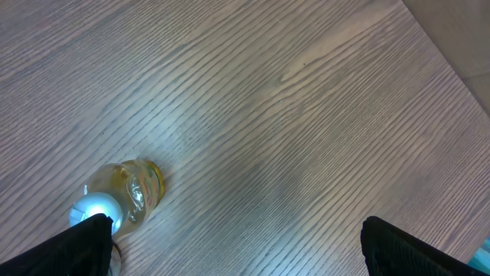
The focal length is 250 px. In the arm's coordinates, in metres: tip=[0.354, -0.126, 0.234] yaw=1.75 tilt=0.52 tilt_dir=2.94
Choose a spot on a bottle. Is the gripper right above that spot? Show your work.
Bottle: pixel (136, 187)
Going straight down, the gripper lands at: (205, 172)
Error right in the image: about -0.068 m
Error up in the image: about -0.004 m
Image right, in the arm's axes = (cos(yaw), sin(yaw)) = (cos(1.75), sin(1.75)) = (-0.178, 0.984)
Image up, in the arm's axes = (-sin(yaw), cos(yaw)) = (-0.984, -0.178)
Move = error right * image right + error up * image up = -0.068 * (-0.178, 0.984) + (-0.004) * (-0.984, -0.178) = (0.016, -0.066) m
Target = tip + move = (0.354, -0.126) + (0.016, -0.066) = (0.370, -0.192) m
Distance to move = sqrt(0.016^2 + (-0.066)^2) = 0.068 m
Lined up (within 0.02 m)? 0.068 >= 0.02, so no
